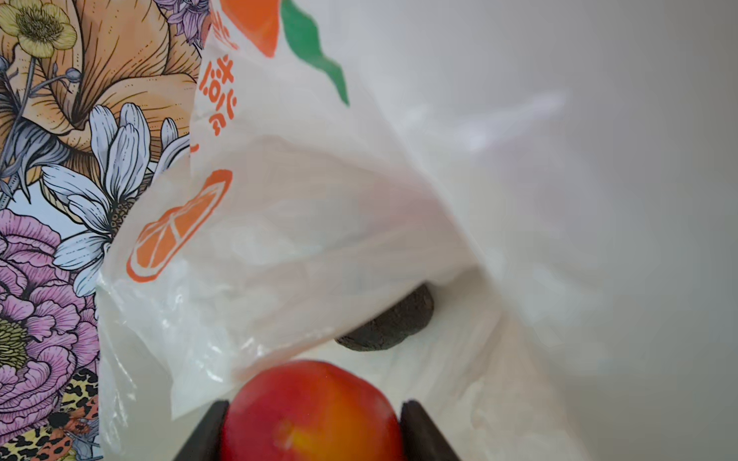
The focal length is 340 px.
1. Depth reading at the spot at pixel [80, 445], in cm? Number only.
46.4
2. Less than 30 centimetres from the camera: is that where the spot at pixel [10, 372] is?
no
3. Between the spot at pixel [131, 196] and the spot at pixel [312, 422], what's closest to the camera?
spot at pixel [312, 422]
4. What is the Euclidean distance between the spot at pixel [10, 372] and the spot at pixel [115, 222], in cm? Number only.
22.8
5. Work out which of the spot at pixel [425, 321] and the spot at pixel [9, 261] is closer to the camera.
spot at pixel [425, 321]
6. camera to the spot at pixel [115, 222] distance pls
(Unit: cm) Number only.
41.6
